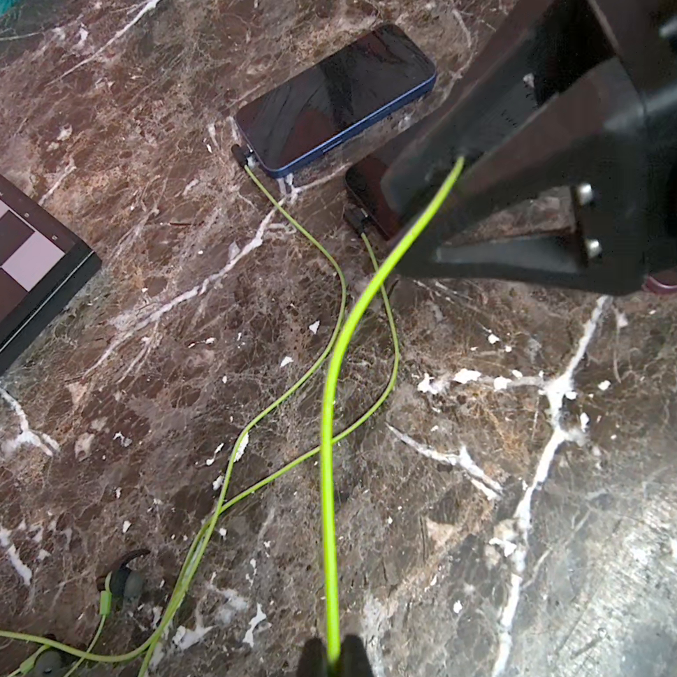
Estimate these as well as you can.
<question>Please, the length of the blue-edged phone at column 335, row 97, in cm?</question>
<answer>Approx. 14.9 cm.</answer>
